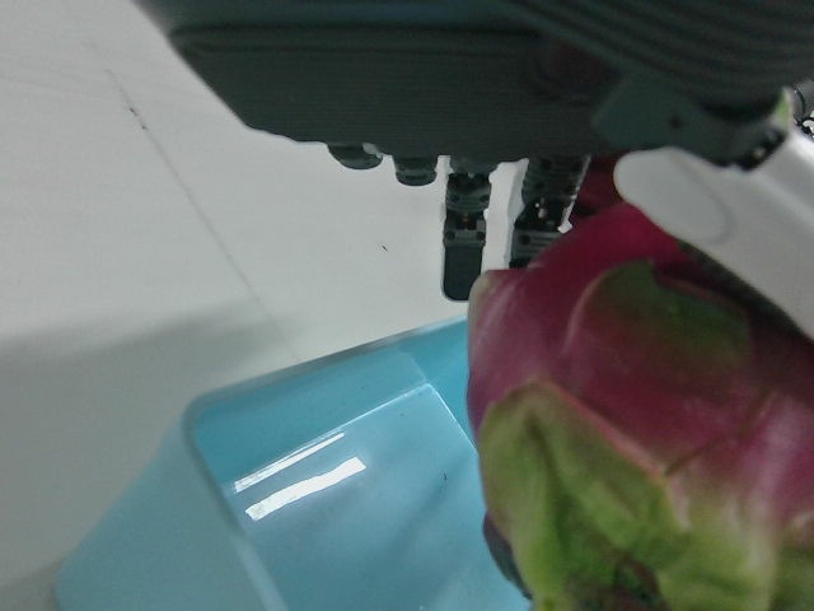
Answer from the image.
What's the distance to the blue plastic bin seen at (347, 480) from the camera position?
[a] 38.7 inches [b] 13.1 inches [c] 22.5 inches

[b]

